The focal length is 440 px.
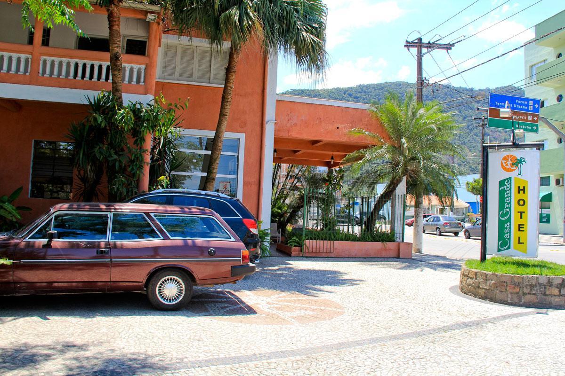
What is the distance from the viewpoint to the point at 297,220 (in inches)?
714

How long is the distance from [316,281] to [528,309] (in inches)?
156

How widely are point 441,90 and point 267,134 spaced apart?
1331cm

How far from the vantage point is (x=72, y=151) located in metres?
12.2

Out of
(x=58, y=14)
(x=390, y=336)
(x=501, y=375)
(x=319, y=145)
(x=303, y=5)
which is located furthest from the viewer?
(x=319, y=145)

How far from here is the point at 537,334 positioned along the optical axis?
6180 millimetres

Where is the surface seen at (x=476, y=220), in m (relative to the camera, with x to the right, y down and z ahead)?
(12.85, 2.14, 29.45)

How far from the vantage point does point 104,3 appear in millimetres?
10062

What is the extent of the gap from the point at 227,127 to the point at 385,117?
526 centimetres

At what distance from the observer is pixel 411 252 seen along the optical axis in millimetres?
14547

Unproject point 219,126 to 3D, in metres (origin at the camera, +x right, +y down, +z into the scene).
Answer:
(-1.65, -1.61, 11.56)

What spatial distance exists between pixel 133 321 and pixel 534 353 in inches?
197

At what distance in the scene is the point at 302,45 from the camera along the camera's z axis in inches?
425

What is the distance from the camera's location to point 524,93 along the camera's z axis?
41062 mm

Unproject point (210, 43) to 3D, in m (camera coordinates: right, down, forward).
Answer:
(-1.74, -3.50, 10.75)

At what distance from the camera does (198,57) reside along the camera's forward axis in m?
13.7

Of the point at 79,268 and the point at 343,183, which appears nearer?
the point at 79,268

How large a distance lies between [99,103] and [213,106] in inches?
152

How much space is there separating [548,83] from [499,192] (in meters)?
28.1

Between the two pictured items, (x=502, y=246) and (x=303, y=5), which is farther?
(x=303, y=5)

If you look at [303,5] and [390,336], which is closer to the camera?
[390,336]

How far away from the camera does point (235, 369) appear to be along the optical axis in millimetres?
4383

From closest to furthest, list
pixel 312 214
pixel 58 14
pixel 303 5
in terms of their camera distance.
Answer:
pixel 58 14
pixel 303 5
pixel 312 214
